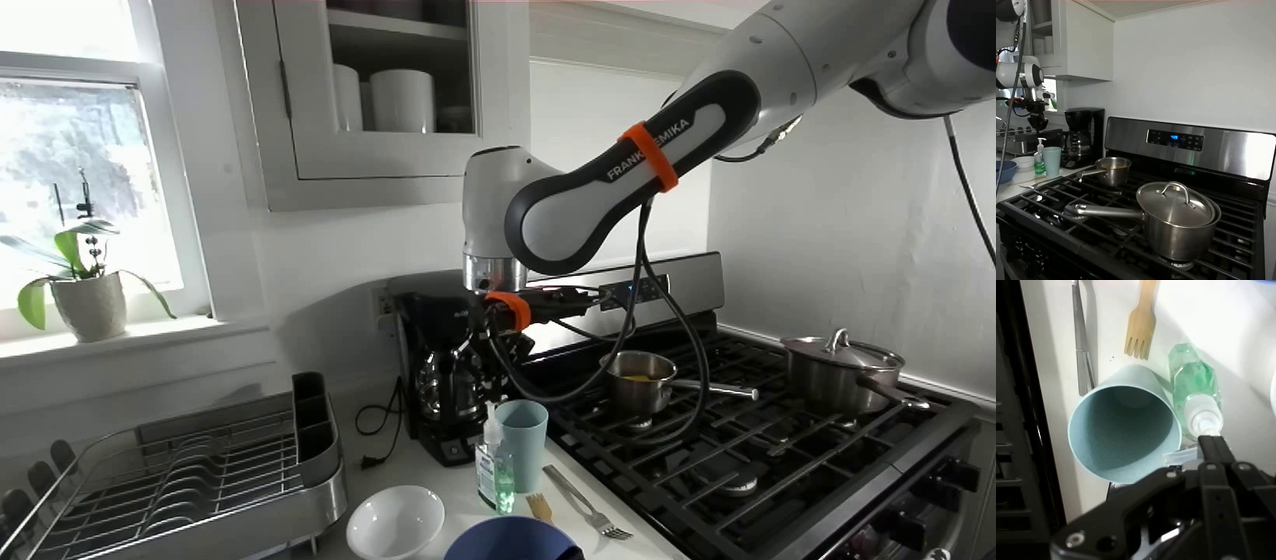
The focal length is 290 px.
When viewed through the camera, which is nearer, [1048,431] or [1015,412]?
[1015,412]

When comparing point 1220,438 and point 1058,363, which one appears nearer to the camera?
point 1220,438

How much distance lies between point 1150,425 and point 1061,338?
0.452 ft

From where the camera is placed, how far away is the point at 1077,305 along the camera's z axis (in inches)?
11.96

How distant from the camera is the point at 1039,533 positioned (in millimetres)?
410

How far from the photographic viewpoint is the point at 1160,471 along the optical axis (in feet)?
0.397

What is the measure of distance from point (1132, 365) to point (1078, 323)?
7.2 cm

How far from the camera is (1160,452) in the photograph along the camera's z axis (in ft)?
0.841

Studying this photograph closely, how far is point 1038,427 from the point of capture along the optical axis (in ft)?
1.217

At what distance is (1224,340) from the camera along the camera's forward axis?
314mm

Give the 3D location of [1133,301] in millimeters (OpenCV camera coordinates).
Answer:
(-2, -126, 305)

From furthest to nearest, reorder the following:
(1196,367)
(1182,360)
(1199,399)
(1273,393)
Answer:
1. (1273,393)
2. (1182,360)
3. (1196,367)
4. (1199,399)

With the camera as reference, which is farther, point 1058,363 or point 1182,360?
point 1058,363

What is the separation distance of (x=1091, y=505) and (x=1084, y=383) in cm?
18.9

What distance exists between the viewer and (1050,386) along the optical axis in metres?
0.352

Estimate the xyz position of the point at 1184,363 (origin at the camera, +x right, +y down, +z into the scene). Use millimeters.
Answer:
(45, -52, 259)

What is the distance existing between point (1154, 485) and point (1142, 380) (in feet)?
0.459

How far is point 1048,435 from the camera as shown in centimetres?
38.3

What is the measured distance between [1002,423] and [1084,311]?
157 millimetres

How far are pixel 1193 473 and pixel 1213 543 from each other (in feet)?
0.186

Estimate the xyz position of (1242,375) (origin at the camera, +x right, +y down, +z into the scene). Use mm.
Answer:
(126, -53, 330)

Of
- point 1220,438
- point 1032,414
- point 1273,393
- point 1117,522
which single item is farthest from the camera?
point 1032,414

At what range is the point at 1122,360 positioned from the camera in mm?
332
